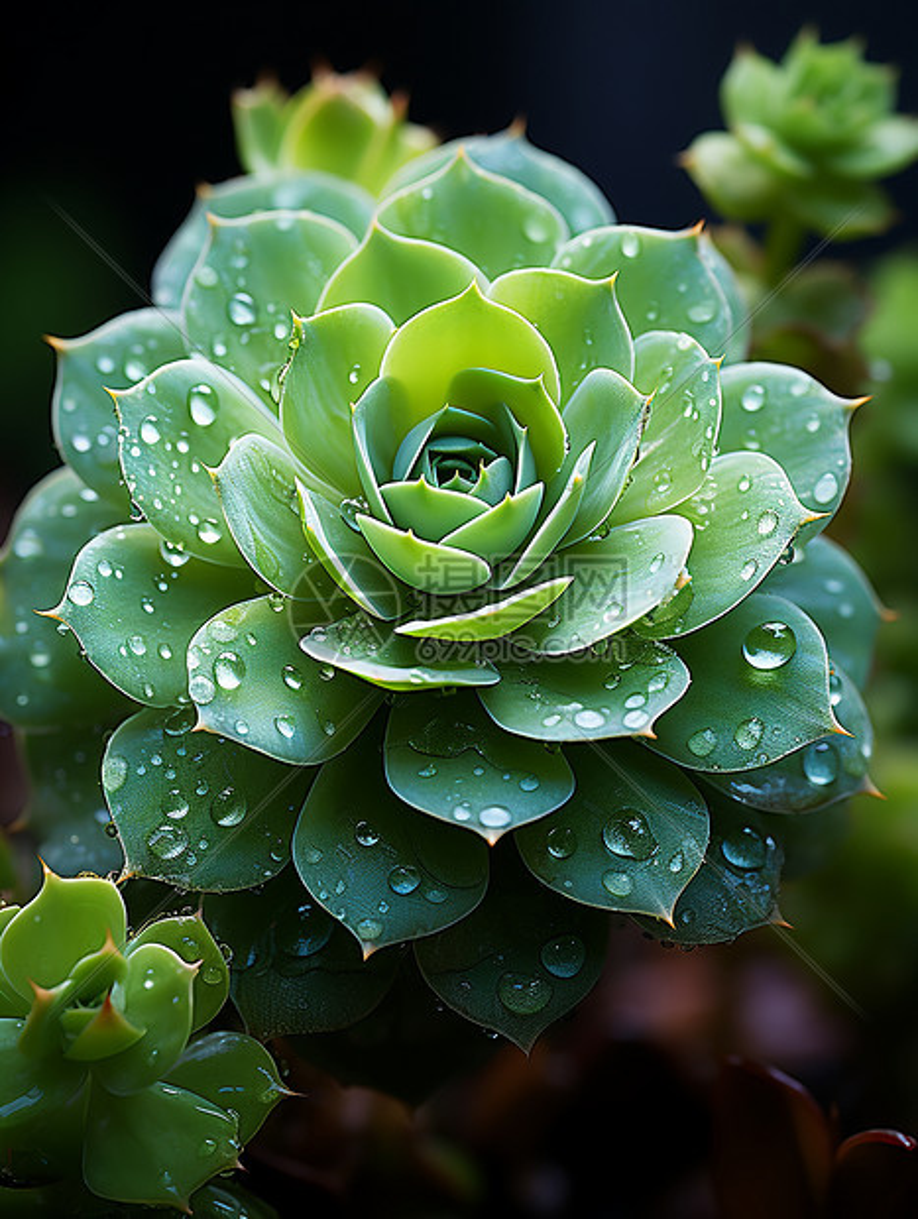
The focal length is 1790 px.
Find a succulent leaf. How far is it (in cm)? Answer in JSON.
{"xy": [384, 858], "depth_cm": 21.7}
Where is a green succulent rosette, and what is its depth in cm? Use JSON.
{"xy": [329, 128], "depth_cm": 27.8}
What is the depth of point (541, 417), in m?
0.23
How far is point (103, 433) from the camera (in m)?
0.24
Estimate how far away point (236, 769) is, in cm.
22.2
